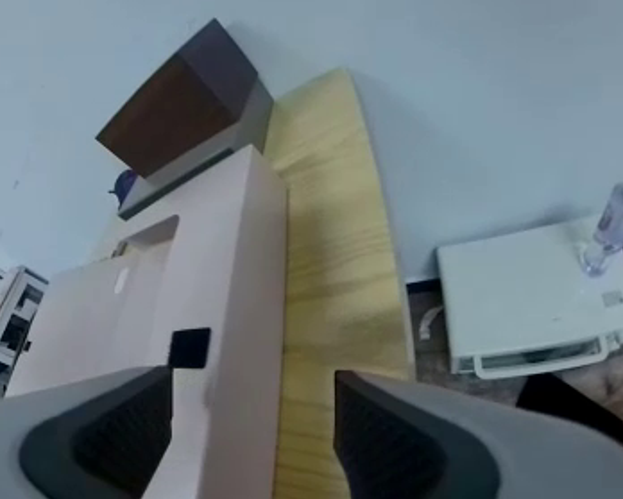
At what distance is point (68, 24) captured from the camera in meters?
0.23

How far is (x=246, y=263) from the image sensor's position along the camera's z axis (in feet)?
0.51

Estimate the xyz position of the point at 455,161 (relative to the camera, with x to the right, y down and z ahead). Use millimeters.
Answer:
(260, -152, 461)

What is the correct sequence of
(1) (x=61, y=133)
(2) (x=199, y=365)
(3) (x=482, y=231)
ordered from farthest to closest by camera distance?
(3) (x=482, y=231)
(1) (x=61, y=133)
(2) (x=199, y=365)

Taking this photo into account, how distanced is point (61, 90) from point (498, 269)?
0.97 metres

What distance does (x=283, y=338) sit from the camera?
0.17m

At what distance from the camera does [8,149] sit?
0.40 meters

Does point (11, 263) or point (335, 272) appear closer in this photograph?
point (335, 272)

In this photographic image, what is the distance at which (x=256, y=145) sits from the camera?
0.975 ft

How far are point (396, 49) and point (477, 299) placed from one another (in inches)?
20.21

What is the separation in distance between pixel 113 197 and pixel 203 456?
69.0 cm

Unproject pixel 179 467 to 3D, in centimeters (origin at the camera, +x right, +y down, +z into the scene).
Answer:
(-5.5, 10.1, 9.4)

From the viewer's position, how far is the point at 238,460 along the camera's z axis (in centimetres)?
10.4

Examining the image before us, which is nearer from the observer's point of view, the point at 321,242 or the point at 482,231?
the point at 321,242

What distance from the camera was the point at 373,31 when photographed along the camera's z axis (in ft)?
0.98

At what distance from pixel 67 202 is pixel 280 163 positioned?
2.390 ft

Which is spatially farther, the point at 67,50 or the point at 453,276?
the point at 453,276

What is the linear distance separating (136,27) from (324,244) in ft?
1.33

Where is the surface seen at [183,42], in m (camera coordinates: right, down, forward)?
(-0.167, -0.297, 0.297)

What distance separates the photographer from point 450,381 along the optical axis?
2.370 feet

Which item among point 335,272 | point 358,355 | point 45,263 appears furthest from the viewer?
point 45,263

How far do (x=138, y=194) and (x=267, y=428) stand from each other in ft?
1.15

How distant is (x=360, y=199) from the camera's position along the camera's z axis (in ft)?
0.67
